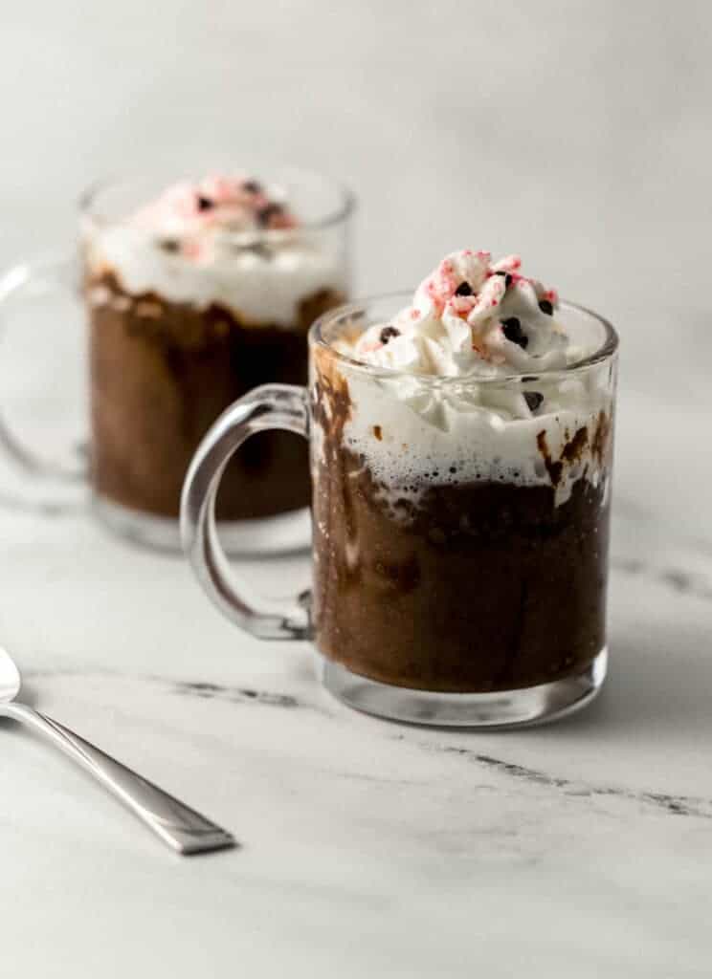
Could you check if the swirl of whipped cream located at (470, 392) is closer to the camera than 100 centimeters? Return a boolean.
true

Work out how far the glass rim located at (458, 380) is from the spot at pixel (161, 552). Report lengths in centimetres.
19.8 centimeters

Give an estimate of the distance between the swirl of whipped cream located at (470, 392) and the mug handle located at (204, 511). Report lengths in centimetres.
9.9 centimeters

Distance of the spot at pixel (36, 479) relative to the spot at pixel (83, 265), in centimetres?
10.1 centimeters

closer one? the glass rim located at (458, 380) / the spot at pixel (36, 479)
the glass rim located at (458, 380)

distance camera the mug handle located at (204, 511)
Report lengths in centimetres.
74.2 centimeters

